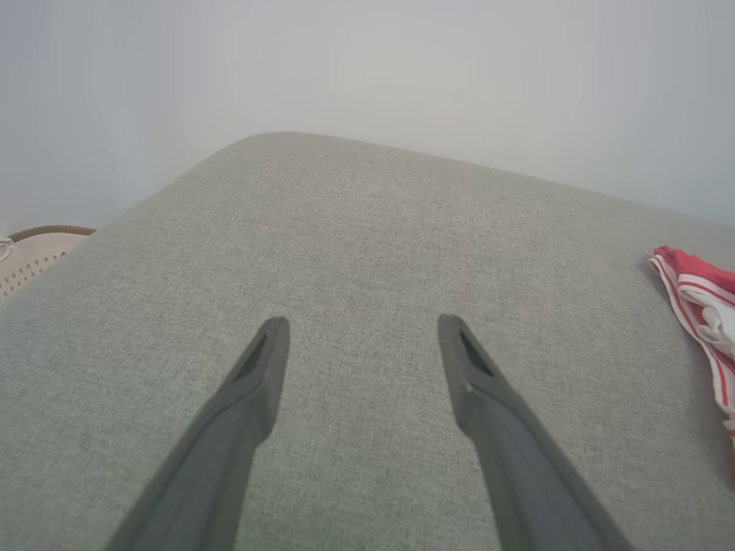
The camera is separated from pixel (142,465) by 0.17 m.
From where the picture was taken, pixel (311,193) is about 0.34 m away.
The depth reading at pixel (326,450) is 0.18 m.
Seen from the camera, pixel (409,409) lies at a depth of 0.20 m.
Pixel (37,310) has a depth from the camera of 0.22 m.
